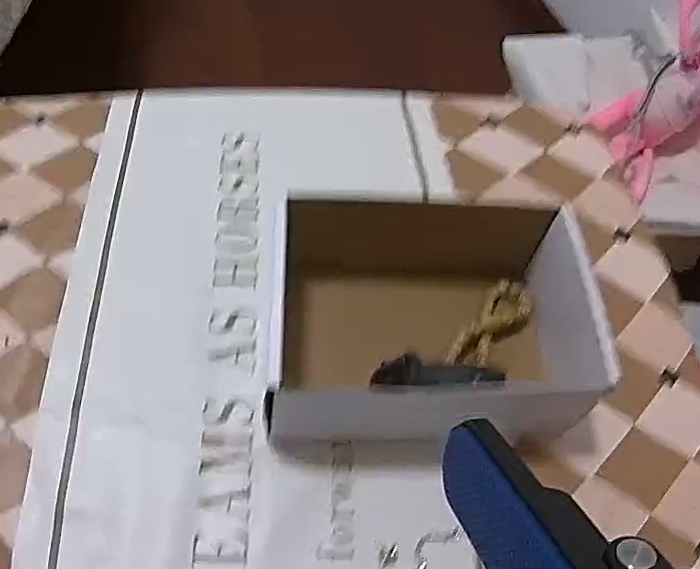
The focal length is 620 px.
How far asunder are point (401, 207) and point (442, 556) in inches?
7.76

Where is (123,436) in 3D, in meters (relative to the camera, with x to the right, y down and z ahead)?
(-0.123, 0.087, 0.322)

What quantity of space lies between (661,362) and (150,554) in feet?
1.15

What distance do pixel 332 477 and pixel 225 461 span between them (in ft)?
0.20

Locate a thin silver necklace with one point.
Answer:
(434, 566)

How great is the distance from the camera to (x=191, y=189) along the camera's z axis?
43.3cm

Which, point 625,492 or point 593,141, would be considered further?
point 593,141

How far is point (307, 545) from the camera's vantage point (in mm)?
304

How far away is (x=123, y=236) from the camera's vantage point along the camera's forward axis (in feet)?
1.31

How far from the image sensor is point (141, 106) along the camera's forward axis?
1.571 feet

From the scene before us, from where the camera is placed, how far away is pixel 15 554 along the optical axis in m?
0.27

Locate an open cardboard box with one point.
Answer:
[444, 416]

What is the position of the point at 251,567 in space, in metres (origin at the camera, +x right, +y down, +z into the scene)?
(-0.043, 0.147, 0.293)

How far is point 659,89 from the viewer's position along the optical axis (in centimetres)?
88.1

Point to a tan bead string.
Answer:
(494, 321)

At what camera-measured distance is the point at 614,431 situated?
365 mm

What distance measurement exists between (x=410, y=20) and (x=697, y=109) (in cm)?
81.2

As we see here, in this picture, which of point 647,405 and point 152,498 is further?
point 647,405

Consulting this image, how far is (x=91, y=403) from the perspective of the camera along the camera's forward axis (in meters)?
0.33

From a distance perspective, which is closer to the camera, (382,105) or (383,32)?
(382,105)
